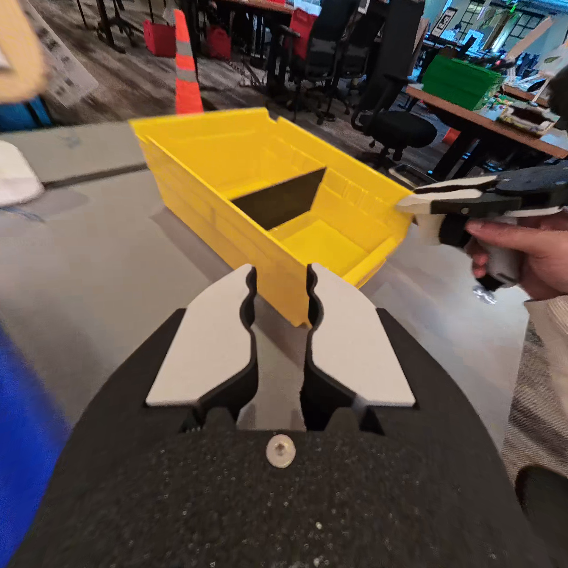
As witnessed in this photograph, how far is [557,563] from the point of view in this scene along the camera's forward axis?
167mm

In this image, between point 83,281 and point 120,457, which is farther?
point 83,281

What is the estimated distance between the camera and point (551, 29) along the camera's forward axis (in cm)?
288.2

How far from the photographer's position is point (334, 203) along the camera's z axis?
0.369m

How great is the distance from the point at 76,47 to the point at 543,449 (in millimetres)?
5119

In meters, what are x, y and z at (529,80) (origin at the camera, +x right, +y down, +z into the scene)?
(1.764, -1.454, 1.708)

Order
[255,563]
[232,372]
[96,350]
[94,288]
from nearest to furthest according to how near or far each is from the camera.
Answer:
[255,563] → [232,372] → [96,350] → [94,288]

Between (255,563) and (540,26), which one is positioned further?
(540,26)

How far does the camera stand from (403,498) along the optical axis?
43 mm

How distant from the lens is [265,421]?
0.668 feet

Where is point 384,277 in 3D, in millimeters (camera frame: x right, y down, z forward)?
(146, -10, 344)

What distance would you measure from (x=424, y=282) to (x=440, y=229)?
0.108m

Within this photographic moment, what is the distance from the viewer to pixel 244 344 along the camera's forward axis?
0.078m

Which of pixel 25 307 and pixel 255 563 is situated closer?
pixel 255 563

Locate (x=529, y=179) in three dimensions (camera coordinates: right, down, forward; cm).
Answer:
(22.3, -9.4, 21.6)

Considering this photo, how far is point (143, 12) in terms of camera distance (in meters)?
3.884

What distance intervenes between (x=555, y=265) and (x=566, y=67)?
0.146 m

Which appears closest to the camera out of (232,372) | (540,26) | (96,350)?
(232,372)

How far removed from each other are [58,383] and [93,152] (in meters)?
0.387

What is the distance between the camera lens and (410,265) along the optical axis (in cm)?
37.1

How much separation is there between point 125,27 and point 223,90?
194.9cm

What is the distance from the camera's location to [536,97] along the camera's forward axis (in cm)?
159.5

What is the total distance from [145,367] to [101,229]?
309 millimetres
